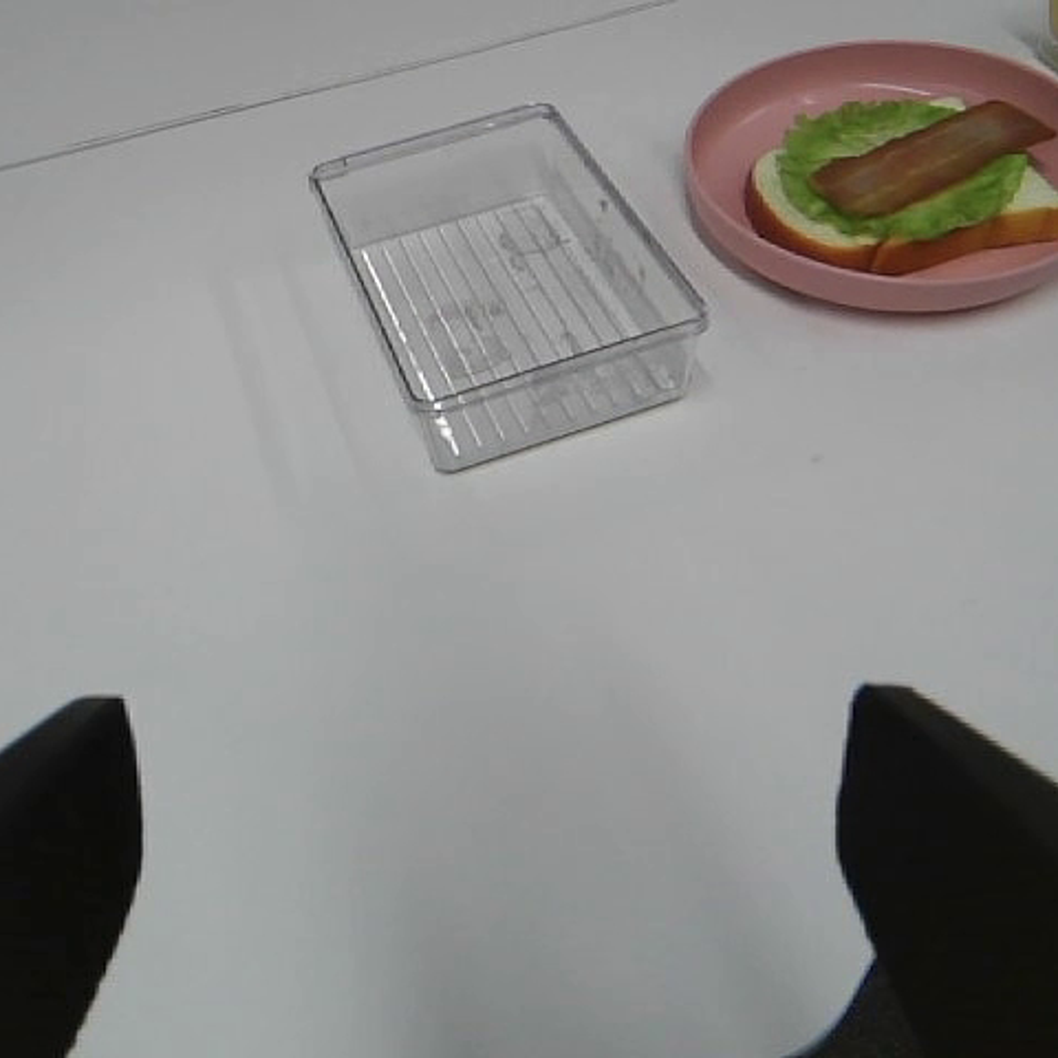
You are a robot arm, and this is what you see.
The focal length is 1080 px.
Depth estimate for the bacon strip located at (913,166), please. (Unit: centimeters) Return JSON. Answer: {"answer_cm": 54.0}
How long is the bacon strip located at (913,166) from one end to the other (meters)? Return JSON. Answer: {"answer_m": 0.117}
